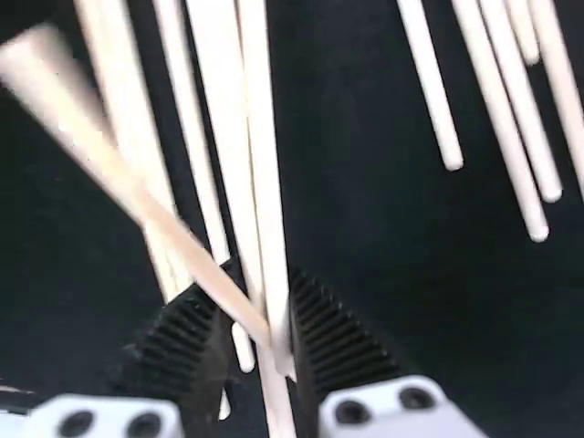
Out of the wooden chopstick at (259, 182) and point (115, 270), which is closer in? Format: JSON
=> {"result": "wooden chopstick at (259, 182)"}
Between point (15, 320) and point (272, 261), which is further from where the shot was taken? Format: JSON
=> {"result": "point (15, 320)"}
what's the real distance point (188, 148) to the wooden chopstick at (259, 182)
Use centimetres. Format: JSON
=> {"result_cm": 3.2}
In this picture, how far from the camera is point (441, 66)? Use centimetres. Format: JSON
=> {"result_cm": 12.7}
which is deeper point (188, 148) or point (568, 279)
Format: JSON
=> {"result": "point (568, 279)"}
Give me the depth of point (100, 222). Use centimetres. Format: JSON
=> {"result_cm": 14.2}
